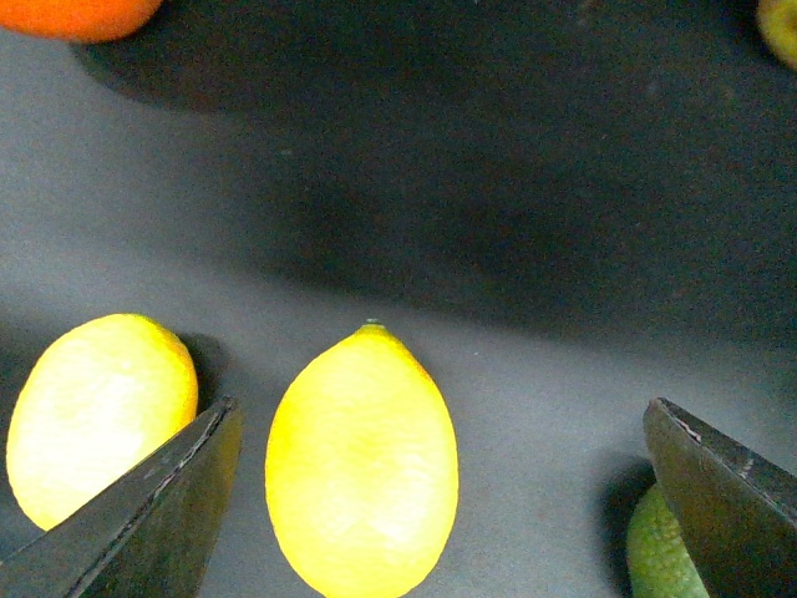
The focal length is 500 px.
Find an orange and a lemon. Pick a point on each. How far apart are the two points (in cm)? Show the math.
Orange: at (87, 21), depth ≈ 19.2 cm
Lemon: at (364, 479), depth ≈ 14.8 cm
Gap in the image plane ≈ 19.7 cm
Depth gap = 19.2 - 14.8 = 4.4 cm
Total distance = √(gap in the image plane² + depth gap²) = √(19.7² + 4.4²) = 20.2 cm
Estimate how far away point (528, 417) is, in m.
0.21
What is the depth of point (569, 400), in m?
0.21
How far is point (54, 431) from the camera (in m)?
0.16
